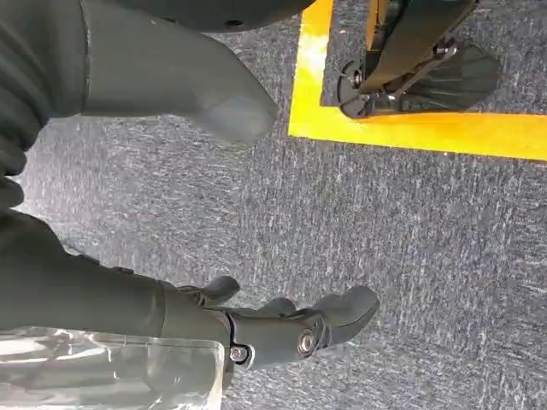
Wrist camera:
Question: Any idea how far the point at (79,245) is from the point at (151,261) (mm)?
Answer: about 314mm

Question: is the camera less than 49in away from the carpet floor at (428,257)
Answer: yes

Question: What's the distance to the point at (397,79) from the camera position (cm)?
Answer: about 46.5cm

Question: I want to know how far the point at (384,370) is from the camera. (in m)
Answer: about 0.612m

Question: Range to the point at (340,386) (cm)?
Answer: about 65.7cm

